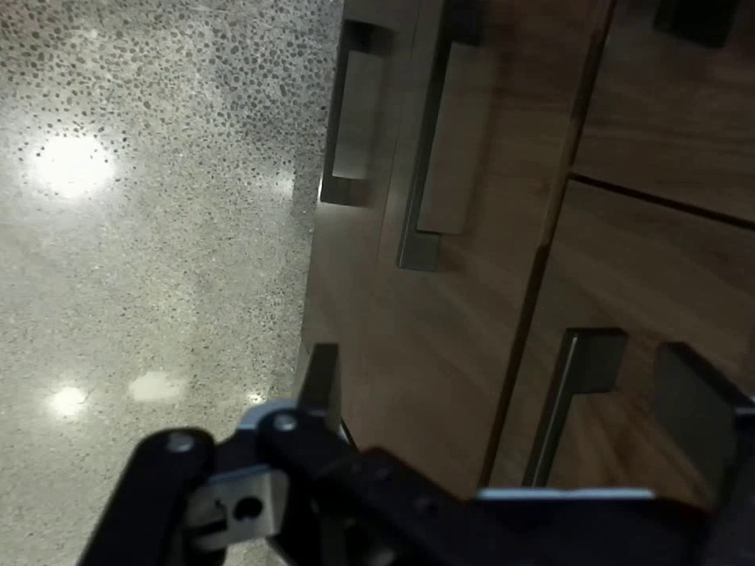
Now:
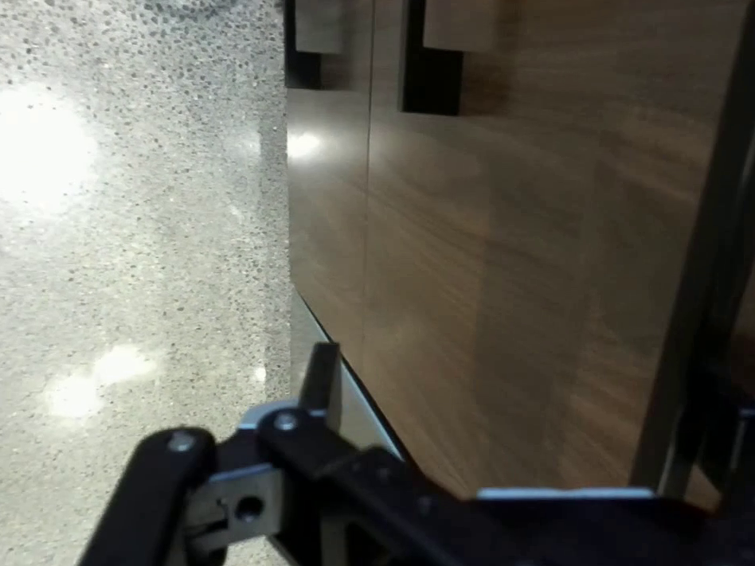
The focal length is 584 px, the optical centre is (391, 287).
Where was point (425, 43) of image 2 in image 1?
[418, 227]
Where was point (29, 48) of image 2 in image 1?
[125, 137]
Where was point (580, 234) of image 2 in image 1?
[490, 370]
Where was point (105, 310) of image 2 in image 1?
[145, 342]
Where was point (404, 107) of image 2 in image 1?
[401, 266]
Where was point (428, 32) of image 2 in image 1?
[422, 220]
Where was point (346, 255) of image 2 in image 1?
[350, 332]
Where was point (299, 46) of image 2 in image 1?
[335, 173]
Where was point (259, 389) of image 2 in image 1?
hidden
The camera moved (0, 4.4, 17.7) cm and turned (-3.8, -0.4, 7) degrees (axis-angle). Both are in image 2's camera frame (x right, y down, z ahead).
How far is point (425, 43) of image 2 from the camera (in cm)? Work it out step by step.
Match in image 1: (418, 227)
Lens distortion: small
Corrected for the turn = (418, 227) rotated by (3.8, 0.4, -7) degrees = (412, 184)
Parallax in y = 184 - 43 = 141 px
Pixels from centre = 184 - 287 = -103 px
Depth = (focal length × move down - pixels from centre × move ahead) / parallax = (584 × 4.4 - (-103) × 17.7) / 141 = (2569.6 - (-1823.1)) / 141 = 4392.7 / 141 = 31.2 cm
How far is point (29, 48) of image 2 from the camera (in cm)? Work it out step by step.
Match in image 1: (125, 137)
Lens distortion: small
Corrected for the turn = (125, 137) rotated by (3.8, 0.4, -7) degrees = (106, 130)
Parallax in y = 130 - 48 = 82 px
Pixels from centre = 130 - 287 = -157 px
Depth = (focal length × move down - pixels from centre × move ahead) / parallax = (584 × 4.4 - (-157) × 17.7) / 82 = (2569.6 - (-2778.9)) / 82 = 5348.5 / 82 = 65.2 cm
